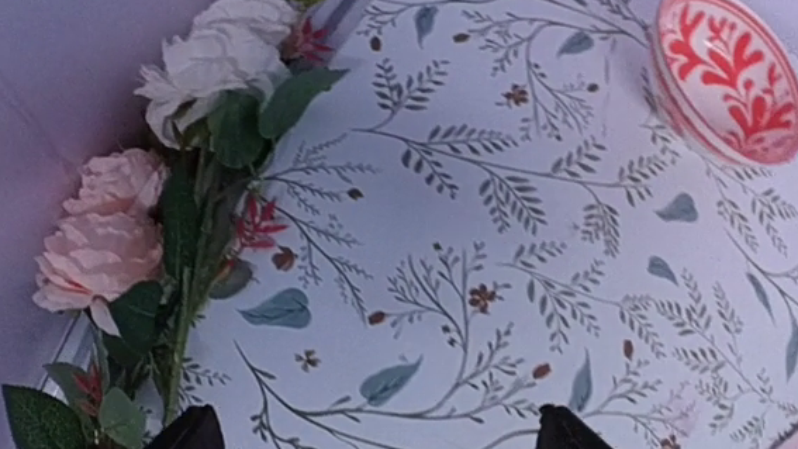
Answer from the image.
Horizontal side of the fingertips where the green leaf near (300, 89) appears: left
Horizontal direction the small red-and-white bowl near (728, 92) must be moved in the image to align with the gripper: left.
